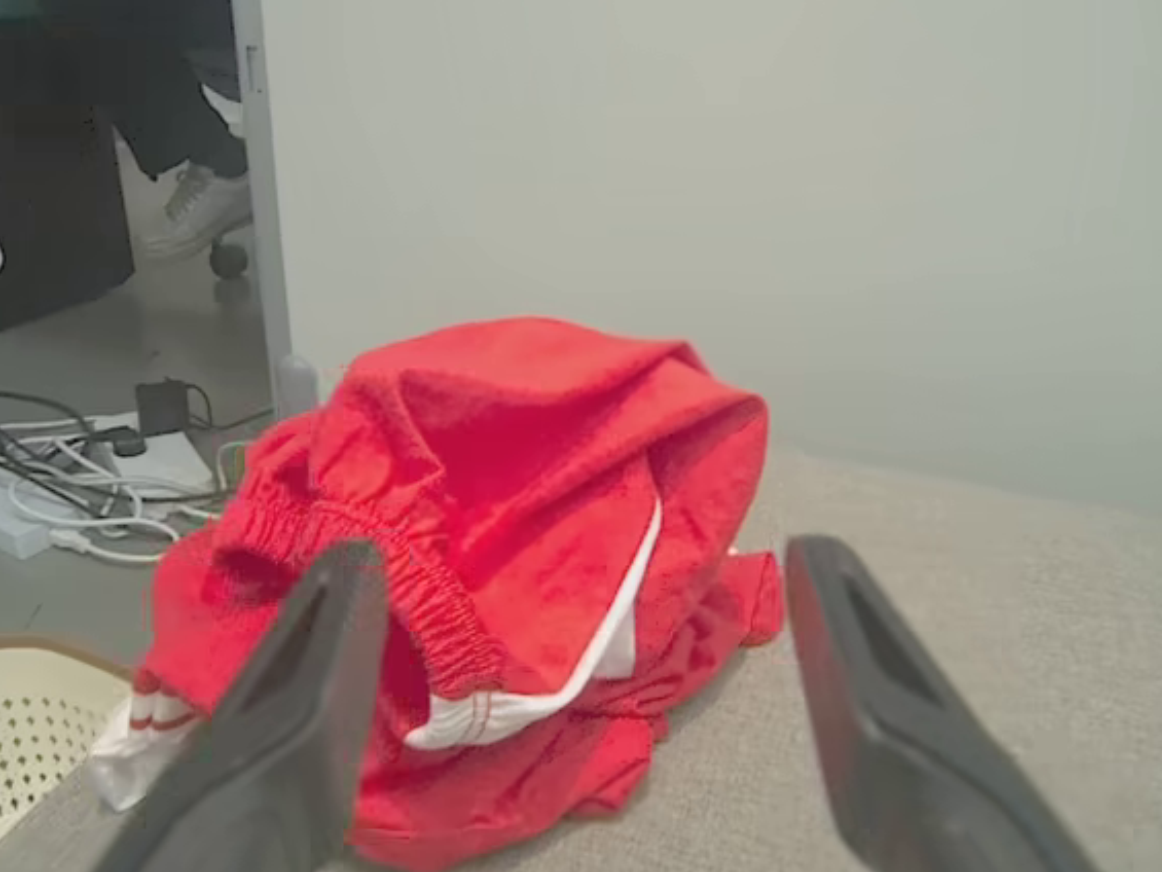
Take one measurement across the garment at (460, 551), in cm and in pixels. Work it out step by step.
Physical size ≈ 13.6 cm
Edges: (296, 417), (662, 717)
Size in the image = sqrt((662 - 296)^2 + (717 - 417)^2) = 473 px
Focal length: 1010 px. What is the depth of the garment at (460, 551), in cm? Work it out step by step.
Distance from the camera = focal length * physical size / size in the image = 1010 * 13.6 / 473 = 29.0 cm
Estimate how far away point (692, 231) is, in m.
0.757
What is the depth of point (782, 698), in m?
0.329
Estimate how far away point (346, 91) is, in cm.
78.5
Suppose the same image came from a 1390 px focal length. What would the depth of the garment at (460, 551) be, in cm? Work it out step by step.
Distance from the camera = focal length * physical size / size in the image = 1390 * 13.6 / 473 = 40.0 cm
